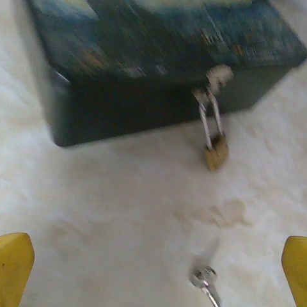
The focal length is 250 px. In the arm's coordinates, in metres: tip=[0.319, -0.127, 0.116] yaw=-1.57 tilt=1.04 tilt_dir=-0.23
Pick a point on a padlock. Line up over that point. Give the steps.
Padlock: pixel (215, 153)
Where the gripper would land: (104, 274)
Offset right in the picture ≈ 0.085 m
Offset up in the picture ≈ 0.102 m
Picture right, in the arm's axes = (cos(yaw), sin(yaw)) = (cos(-1.57), sin(-1.57)) = (0.001, -1.000)
Picture up, in the arm's axes = (-sin(yaw), cos(yaw)) = (1.000, 0.001)
Move = offset right × picture right + offset up × picture up = 0.085 × (0.001, -1.000) + 0.102 × (1.000, 0.001) = (0.102, -0.085) m
Goal = tip + move = (0.319, -0.127) + (0.102, -0.085) = (0.421, -0.212) m
Length of the move = √(0.102² + (-0.085)²) = 0.133 m
Lined up before moving (within 0.02 m)? 0.133 ≥ 0.02, so no
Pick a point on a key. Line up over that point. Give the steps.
Key: pixel (206, 281)
Where the gripper would land: (104, 274)
Offset right in the picture ≈ 0.080 m
Offset up in the picture ≈ -0.002 m
Picture right, in the arm's axes = (cos(yaw), sin(yaw)) = (cos(-1.57), sin(-1.57)) = (0.001, -1.000)
Picture up, in the arm's axes = (-sin(yaw), cos(yaw)) = (1.000, 0.001)
Move = offset right × picture right + offset up × picture up = 0.080 × (0.001, -1.000) + (-0.002) × (1.000, 0.001) = (-0.002, -0.080) m
Goal = tip + move = (0.319, -0.127) + (-0.002, -0.080) = (0.317, -0.207) m
Length of the move = √((-0.002)² + (-0.080)²) = 0.080 m
Lined up before moving (within 0.02 m)? 0.080 ≥ 0.02, so no
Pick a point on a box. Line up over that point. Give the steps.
Box: pixel (160, 70)
Where the gripper would land: (104, 274)
Offset right in the picture ≈ 0.006 m
Offset up in the picture ≈ 0.112 m
Picture right, in the arm's axes = (cos(yaw), sin(yaw)) = (cos(-1.57), sin(-1.57)) = (0.001, -1.000)
Picture up, in the arm's axes = (-sin(yaw), cos(yaw)) = (1.000, 0.001)
Move = offset right × picture right + offset up × picture up = 0.006 × (0.001, -1.000) + 0.112 × (1.000, 0.001) = (0.112, -0.006) m
Goal = tip + move = (0.319, -0.127) + (0.112, -0.006) = (0.431, -0.133) m
Length of the move = √(0.112² + (-0.006)²) = 0.112 m
Lined up before moving (within 0.02 m)? 0.112 ≥ 0.02, so no
